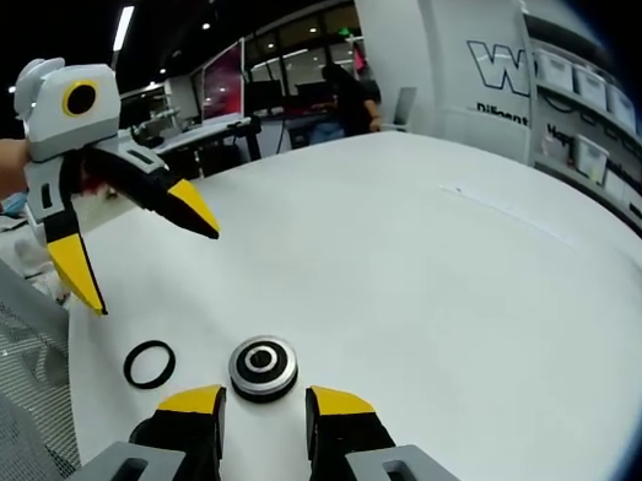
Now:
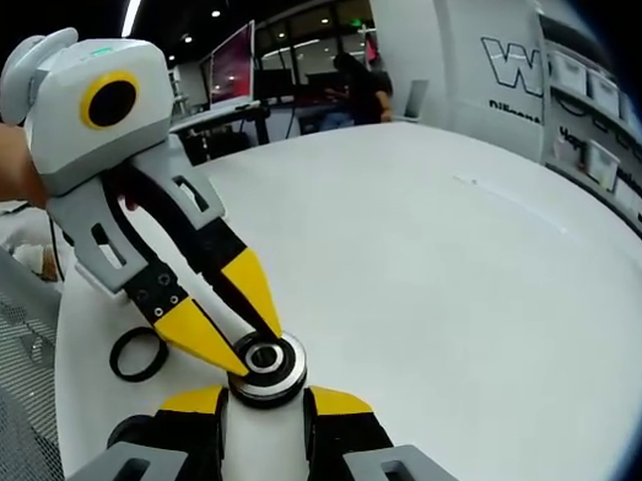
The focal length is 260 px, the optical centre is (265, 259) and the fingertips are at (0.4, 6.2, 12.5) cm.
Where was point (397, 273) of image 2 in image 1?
[384, 280]
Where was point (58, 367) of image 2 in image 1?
[72, 379]
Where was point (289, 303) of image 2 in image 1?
[283, 310]
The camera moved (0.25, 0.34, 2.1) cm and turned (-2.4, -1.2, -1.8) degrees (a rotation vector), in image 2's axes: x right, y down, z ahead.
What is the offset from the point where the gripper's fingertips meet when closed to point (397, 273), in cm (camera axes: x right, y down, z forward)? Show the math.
Match in image 1: (384, 280)
Lens distortion: too large to triangulate
Depth by eye ≈ 18.9 cm
Right of the camera ≈ 10.5 cm
Down from the camera ≈ 1.1 cm
Offset = (right, down, depth) - fingertips = (10.5, 1.1, 18.9) - (0.4, 6.2, 12.5) = (10.1, -5.1, 6.4) cm
Between the fingers? no
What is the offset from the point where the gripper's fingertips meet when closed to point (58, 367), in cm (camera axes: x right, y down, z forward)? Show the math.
Match in image 1: (72, 379)
Lens distortion: too large to triangulate
Depth by eye ≈ 15.1 cm
Right of the camera ≈ -17.2 cm
Down from the camera ≈ 9.0 cm
Offset = (right, down, depth) - fingertips = (-17.2, 9.0, 15.1) - (0.4, 6.2, 12.5) = (-17.6, 2.8, 2.6) cm
Between the fingers? no
